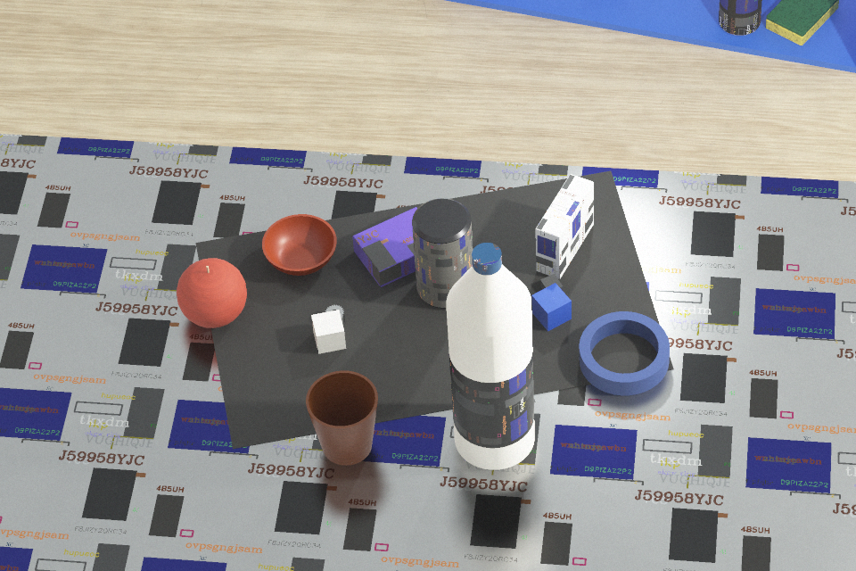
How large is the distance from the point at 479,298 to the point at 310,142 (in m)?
1.463

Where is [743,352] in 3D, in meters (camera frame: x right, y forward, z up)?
(0.352, 3.049, -0.075)

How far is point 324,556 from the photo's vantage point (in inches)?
114.18

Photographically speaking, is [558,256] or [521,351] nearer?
[521,351]

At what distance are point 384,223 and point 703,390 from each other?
423 mm

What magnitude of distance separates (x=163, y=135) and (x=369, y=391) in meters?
1.363

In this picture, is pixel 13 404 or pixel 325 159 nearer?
pixel 13 404

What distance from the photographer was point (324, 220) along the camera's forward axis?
10.369 ft

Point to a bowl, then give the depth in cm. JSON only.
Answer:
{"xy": [299, 244], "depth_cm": 317.3}

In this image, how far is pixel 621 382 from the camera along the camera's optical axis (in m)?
2.999

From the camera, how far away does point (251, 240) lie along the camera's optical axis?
3.185 metres

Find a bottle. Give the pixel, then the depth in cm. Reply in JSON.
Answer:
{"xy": [491, 362], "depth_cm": 281.6}

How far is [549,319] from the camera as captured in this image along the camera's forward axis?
3.065 m

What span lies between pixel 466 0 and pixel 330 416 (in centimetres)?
151.2

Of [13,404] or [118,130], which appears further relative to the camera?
[118,130]

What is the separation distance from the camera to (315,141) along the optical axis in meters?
4.195

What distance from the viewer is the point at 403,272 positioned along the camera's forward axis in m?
3.133

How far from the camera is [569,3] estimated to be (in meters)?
4.344

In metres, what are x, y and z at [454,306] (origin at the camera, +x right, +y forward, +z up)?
(0.027, 2.794, -0.021)
